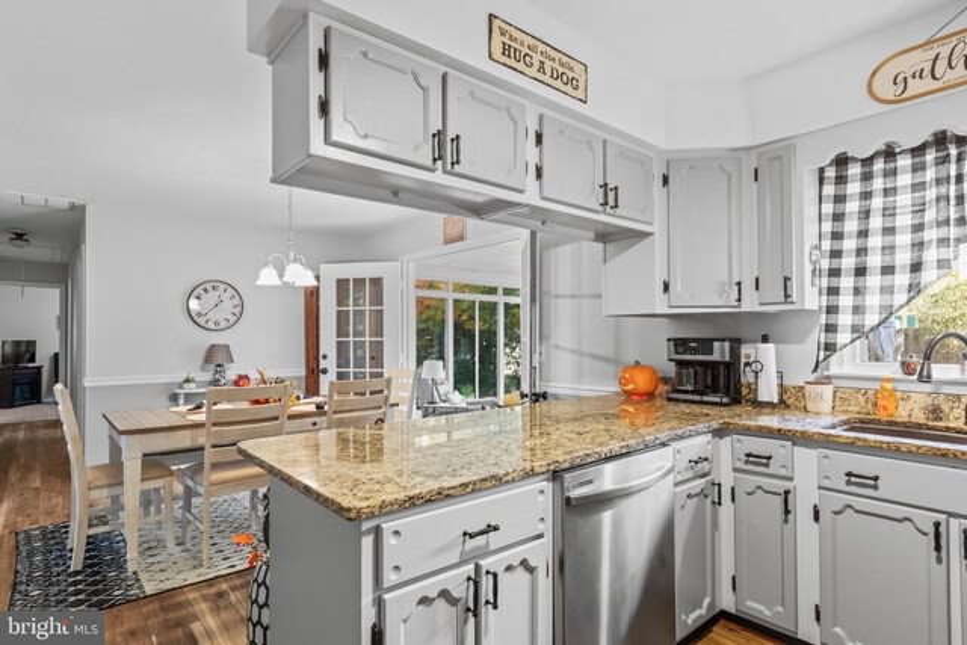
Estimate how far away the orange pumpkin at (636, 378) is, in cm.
293.0
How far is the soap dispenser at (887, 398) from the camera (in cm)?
230.1
